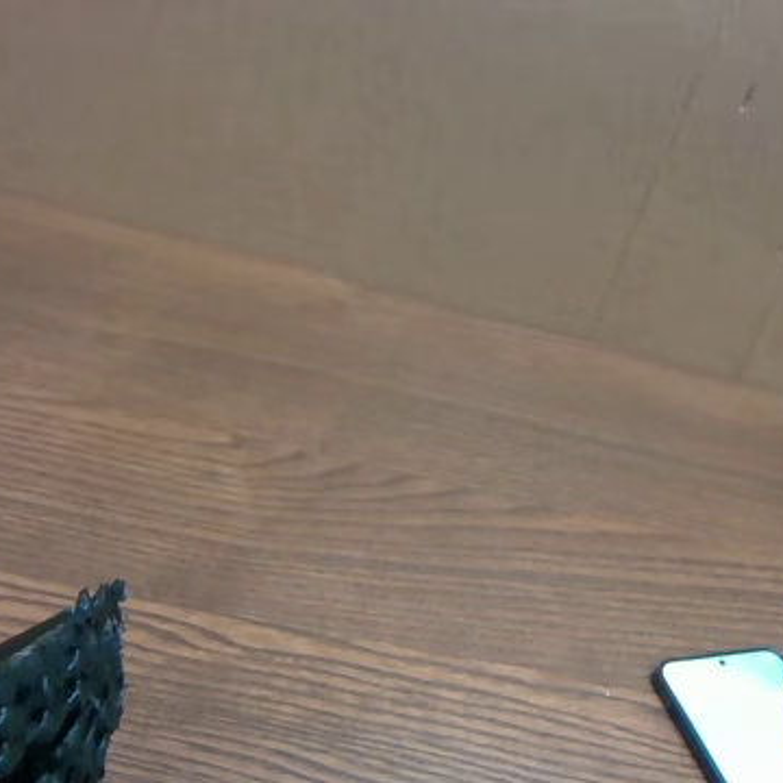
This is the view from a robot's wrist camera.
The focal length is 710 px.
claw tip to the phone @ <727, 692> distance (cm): 27.3
